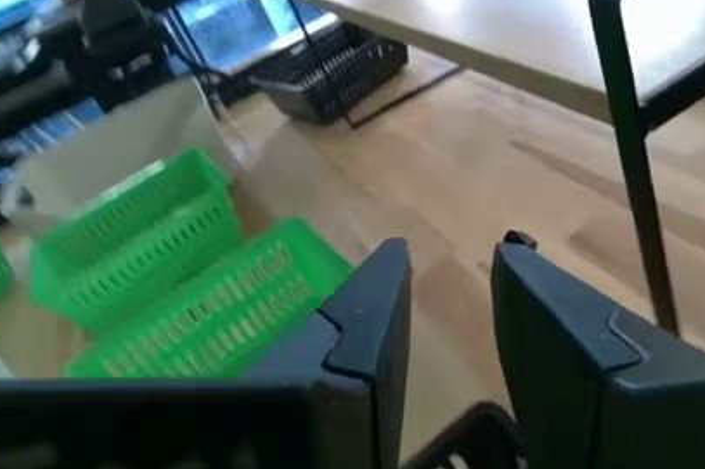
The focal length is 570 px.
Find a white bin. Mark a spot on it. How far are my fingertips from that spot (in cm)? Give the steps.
Where the fingertips would meet: at (453, 261), depth: about 10.9 cm
White bin: at (165, 122), depth: about 62.1 cm
Ahead = object depth - fingertip depth = 62.1 - 10.9 = 51.2 cm
Right of the fingertips: about -26.8 cm
Down from the fingertips: about -6.6 cm
Straight-line distance = sqrt(ahead^2 + right^2 + down^2) = sqrt(51.2^2 + (-26.8)^2 + (-6.6)^2) = 58.2 cm
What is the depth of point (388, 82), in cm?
62.6
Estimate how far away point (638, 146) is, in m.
0.165
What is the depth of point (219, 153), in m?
0.535
